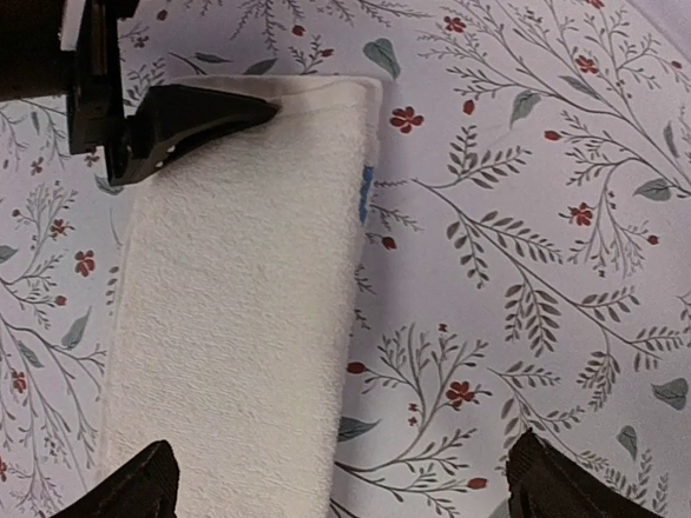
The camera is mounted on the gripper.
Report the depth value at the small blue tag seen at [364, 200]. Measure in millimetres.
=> approximately 197 millimetres
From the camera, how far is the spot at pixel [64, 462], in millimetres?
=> approximately 180 millimetres
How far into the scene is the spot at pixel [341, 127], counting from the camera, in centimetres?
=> approximately 20.5 centimetres
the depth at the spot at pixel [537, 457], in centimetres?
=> approximately 7.9 centimetres
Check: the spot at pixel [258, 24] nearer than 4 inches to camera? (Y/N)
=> N
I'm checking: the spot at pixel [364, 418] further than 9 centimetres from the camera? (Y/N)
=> Y
